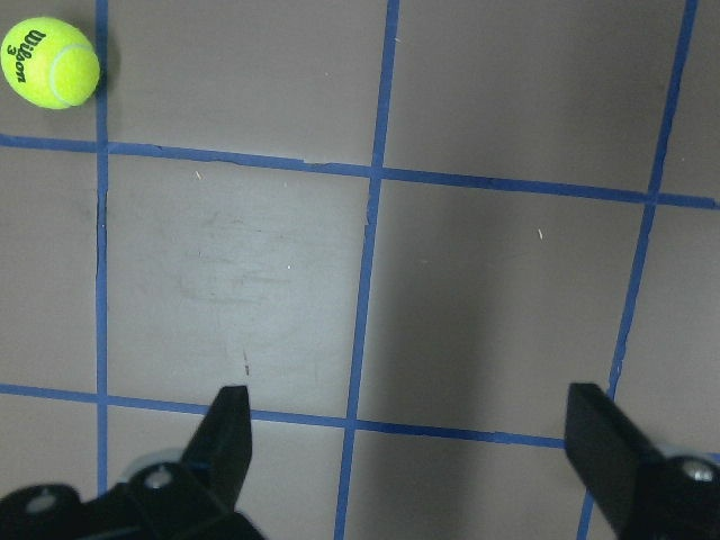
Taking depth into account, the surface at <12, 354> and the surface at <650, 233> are 23.5 in apart.
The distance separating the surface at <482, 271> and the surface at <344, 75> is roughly 8.1 in.
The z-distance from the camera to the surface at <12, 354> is 19.5 in.
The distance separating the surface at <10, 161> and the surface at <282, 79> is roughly 9.9 in.
